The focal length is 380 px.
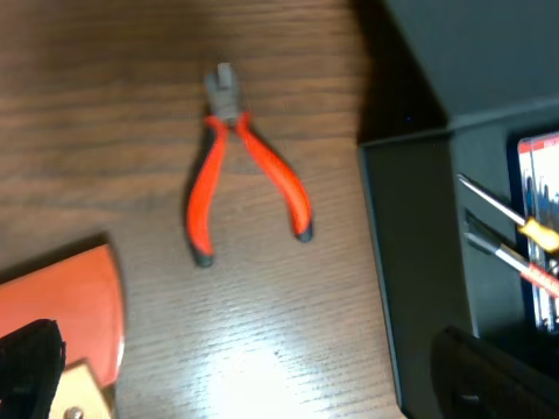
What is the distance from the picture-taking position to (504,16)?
184 millimetres

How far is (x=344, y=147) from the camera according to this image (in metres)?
0.233

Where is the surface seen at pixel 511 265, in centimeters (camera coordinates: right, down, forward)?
(14.4, 3.5, 24.7)

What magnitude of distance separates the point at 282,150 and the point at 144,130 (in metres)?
0.078

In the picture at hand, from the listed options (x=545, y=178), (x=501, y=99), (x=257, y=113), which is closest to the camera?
(x=501, y=99)

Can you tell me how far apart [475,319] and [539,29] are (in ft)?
0.449

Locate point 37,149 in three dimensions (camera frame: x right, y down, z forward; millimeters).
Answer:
(-126, -32, 187)

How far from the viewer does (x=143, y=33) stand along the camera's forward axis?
19.7 centimetres

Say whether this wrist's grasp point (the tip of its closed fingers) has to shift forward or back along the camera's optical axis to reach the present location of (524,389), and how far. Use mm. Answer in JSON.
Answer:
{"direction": "back", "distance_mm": 27}

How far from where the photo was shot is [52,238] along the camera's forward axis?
0.631 feet

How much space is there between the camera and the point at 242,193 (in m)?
0.219

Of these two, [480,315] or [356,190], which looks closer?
[356,190]

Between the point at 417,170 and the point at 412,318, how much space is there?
0.088 meters

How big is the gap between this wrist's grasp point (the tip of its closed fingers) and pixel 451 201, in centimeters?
11.6

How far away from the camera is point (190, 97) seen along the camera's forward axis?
20.6 cm

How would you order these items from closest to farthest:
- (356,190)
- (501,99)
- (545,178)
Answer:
(501,99), (356,190), (545,178)

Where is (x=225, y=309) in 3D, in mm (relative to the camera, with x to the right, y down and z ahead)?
(-32, 59, 221)

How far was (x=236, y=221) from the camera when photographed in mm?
219

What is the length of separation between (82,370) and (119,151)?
0.381 ft

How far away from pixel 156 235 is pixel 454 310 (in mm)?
155

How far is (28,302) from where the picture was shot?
180mm

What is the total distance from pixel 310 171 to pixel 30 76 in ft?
0.524

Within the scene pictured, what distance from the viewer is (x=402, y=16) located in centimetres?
17.3

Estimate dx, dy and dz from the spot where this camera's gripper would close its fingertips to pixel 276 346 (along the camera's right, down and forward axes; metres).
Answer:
(0.007, 0.050, 0.137)

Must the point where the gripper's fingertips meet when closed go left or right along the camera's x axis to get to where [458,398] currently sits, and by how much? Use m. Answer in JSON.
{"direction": "right", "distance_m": 0.049}

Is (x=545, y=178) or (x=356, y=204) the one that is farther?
(x=545, y=178)

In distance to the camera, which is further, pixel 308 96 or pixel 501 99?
pixel 308 96
